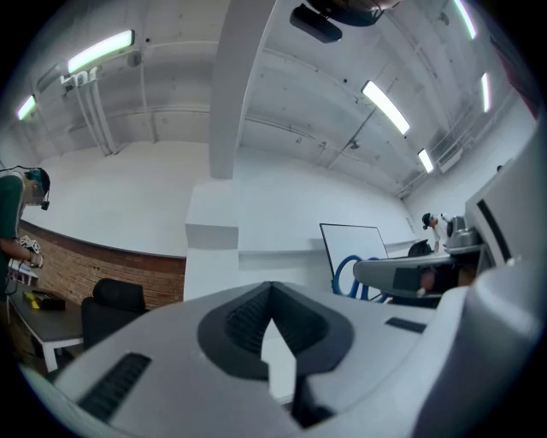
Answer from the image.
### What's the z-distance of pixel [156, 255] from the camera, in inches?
33.4in

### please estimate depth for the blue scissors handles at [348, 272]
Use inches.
44.3in

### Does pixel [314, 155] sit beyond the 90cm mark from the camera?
yes

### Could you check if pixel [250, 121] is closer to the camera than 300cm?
yes

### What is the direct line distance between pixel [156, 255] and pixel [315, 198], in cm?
194.1cm

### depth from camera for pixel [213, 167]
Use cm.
104.6cm

